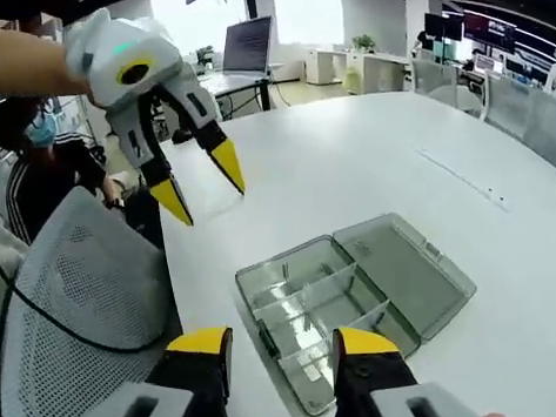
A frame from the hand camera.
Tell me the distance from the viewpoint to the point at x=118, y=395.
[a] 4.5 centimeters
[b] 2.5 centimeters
a
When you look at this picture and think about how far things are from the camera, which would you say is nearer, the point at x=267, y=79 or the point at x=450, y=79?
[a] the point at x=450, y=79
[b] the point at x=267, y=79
b
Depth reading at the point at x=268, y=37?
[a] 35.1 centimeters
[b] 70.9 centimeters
b
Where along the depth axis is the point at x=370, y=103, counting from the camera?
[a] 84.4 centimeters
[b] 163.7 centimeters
a
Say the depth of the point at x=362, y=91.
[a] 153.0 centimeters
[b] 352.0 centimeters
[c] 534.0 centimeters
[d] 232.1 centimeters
b
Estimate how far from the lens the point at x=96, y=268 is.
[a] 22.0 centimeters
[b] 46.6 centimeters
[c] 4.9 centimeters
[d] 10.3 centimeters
a
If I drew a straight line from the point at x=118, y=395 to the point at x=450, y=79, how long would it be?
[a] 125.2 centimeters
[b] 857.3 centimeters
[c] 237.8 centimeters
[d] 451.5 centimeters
c
